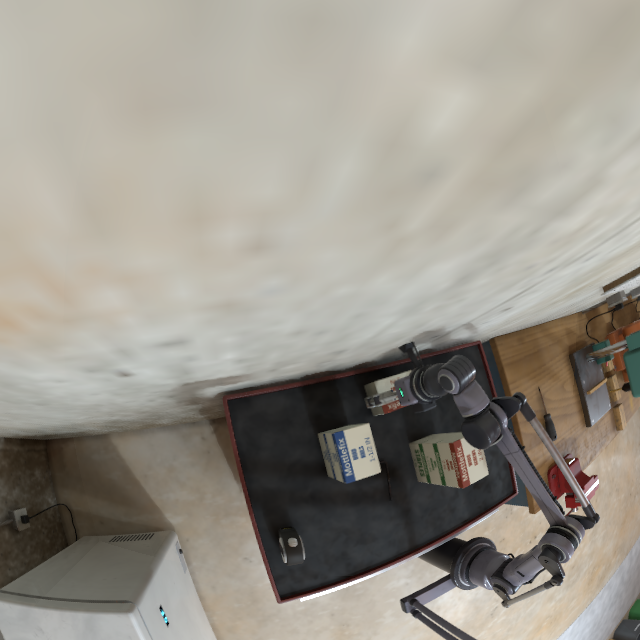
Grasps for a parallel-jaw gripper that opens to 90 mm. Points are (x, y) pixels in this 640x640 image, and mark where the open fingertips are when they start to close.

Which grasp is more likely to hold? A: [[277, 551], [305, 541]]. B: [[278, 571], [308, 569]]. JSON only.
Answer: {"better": "A", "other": "misses"}

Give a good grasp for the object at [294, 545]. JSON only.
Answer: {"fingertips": [[275, 548], [306, 544]]}

